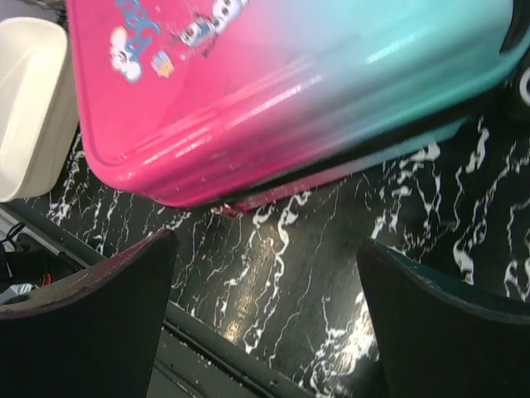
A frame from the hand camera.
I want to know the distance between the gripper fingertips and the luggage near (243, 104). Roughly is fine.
0.12 meters.

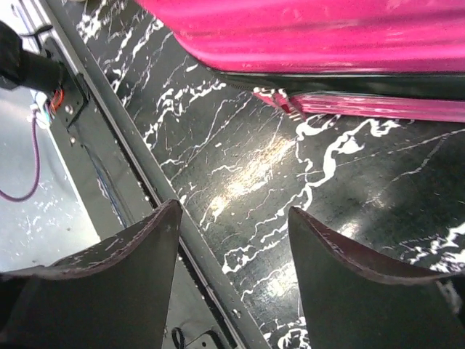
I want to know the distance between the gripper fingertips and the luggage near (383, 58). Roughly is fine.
0.10 meters.

